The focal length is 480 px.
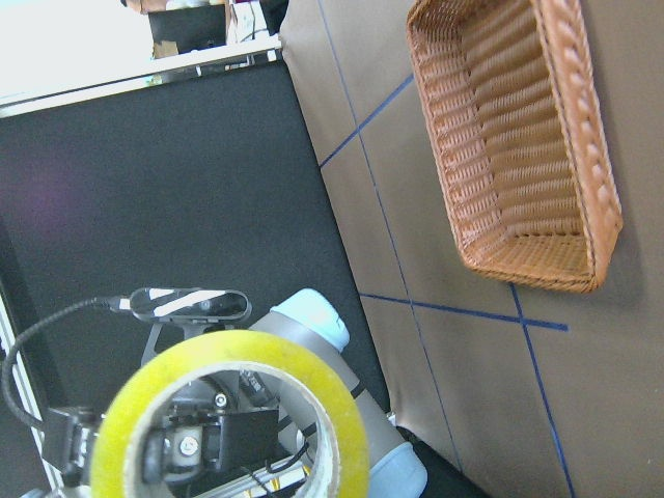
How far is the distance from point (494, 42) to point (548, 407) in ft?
1.64

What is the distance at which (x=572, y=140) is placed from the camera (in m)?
0.42

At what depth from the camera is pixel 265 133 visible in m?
1.46

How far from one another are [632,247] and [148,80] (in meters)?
1.31

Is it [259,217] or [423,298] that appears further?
[259,217]

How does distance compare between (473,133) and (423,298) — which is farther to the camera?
(423,298)

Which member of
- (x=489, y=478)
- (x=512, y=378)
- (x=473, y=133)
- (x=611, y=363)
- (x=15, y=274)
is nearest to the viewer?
(x=611, y=363)

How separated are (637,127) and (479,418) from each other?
2.159 ft

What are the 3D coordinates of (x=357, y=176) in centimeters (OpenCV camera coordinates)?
(5.8, -16.9, 115.1)

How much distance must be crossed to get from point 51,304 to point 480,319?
1159 millimetres

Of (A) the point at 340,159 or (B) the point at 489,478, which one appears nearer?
(B) the point at 489,478

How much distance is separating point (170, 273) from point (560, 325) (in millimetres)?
1101

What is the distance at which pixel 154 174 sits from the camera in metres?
1.39

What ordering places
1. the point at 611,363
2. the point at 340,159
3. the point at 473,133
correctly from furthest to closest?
the point at 340,159
the point at 473,133
the point at 611,363

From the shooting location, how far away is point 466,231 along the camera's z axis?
2.117 ft

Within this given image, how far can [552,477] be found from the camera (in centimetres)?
73.3

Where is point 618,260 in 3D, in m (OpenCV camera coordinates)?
(0.291, 0.014, 0.488)

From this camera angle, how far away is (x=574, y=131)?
0.41 metres

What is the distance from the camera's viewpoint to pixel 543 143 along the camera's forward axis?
20.87 inches

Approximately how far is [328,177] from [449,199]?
0.78 meters

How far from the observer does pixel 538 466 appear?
2.507ft

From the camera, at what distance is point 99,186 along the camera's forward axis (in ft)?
4.47

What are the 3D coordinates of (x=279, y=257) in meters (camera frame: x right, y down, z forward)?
(-0.164, 0.032, 1.465)
